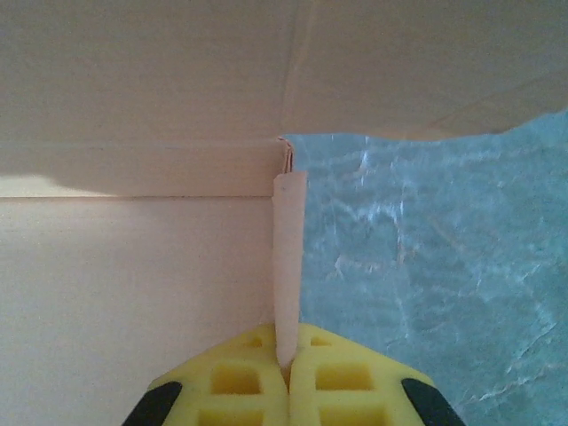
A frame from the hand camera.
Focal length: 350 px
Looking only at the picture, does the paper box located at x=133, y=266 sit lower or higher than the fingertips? Higher
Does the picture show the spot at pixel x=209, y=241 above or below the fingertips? Above
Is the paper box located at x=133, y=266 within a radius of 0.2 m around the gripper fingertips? Yes
